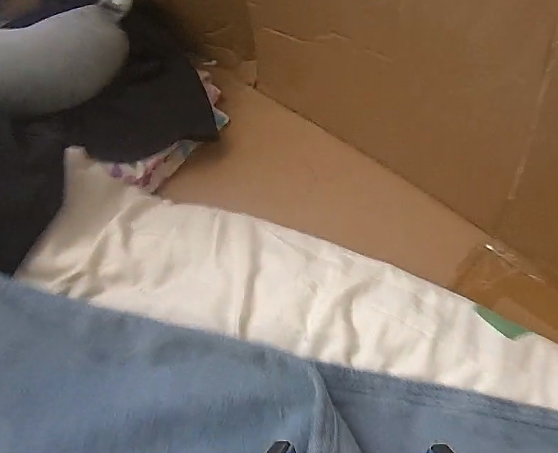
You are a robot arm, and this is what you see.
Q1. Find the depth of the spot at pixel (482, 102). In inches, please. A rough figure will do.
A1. Measured from the camera, the spot at pixel (482, 102) is 14 in away.

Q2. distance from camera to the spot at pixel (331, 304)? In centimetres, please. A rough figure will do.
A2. From where the picture was taken, the spot at pixel (331, 304) is about 37 cm away.

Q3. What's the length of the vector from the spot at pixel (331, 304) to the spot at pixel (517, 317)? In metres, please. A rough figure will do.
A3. Measured point to point, the spot at pixel (331, 304) and the spot at pixel (517, 317) are 0.14 m apart.

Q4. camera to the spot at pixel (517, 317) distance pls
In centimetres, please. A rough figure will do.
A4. The spot at pixel (517, 317) is at a depth of 36 cm.

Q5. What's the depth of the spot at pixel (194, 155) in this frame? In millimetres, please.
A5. The spot at pixel (194, 155) lies at roughly 525 mm from the camera.

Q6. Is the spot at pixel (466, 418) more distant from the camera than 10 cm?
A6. Yes.

